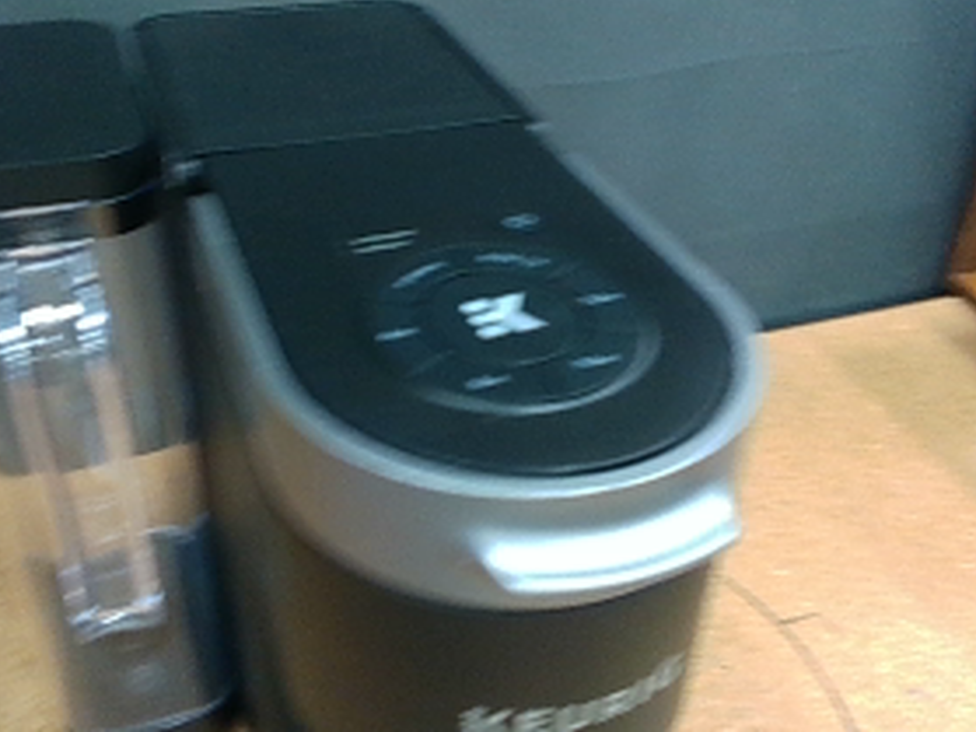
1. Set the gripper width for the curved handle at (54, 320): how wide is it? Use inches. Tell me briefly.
About 1.4 in across.
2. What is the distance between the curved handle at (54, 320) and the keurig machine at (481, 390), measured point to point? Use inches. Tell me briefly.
Close to 5.8 in.
